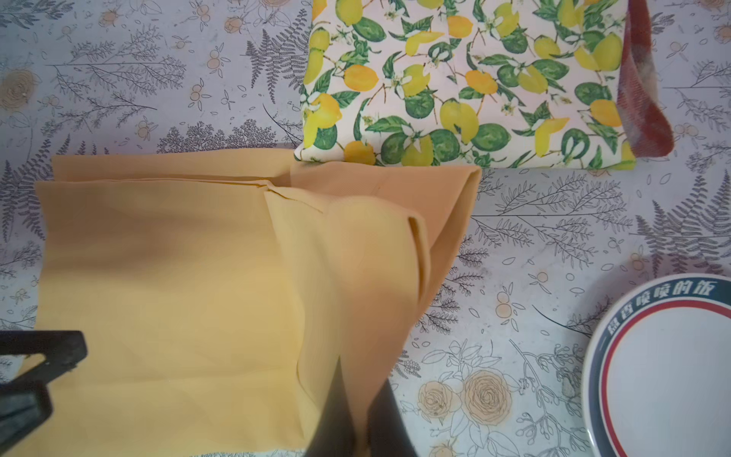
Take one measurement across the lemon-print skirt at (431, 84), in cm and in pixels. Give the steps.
Real size ≈ 22.9 cm
Opposite edges: (303, 84), (618, 84)
Apparent size = 618 - 303 = 315 px
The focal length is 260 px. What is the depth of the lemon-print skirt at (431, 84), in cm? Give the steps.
Depth = focal length × real size / apparent size = 260 × 22.9 / 315 = 18.9 cm
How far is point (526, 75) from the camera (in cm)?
18.7
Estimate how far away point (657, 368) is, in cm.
19.5
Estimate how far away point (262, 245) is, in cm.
22.0
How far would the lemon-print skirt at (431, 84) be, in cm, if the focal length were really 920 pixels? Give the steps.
Depth = focal length × real size / apparent size = 920 × 22.9 / 315 = 66.9 cm
